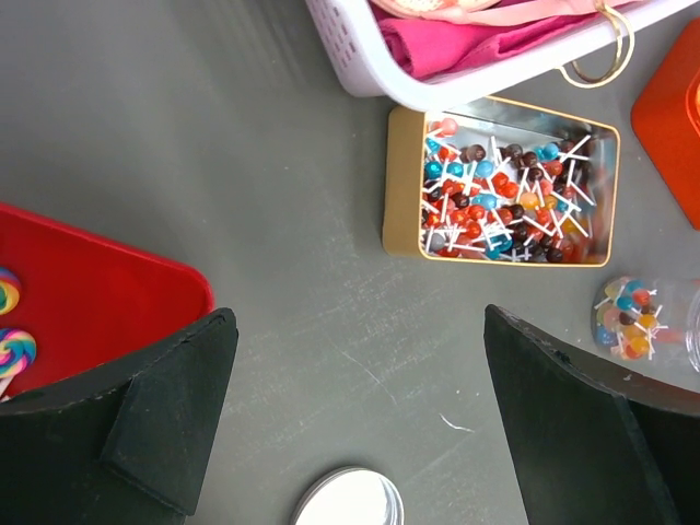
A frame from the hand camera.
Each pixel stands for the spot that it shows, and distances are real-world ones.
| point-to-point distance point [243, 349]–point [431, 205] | 0.17 m |
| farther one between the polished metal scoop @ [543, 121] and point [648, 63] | not in view |
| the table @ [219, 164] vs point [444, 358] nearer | the table @ [219, 164] |
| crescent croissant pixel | not in view |
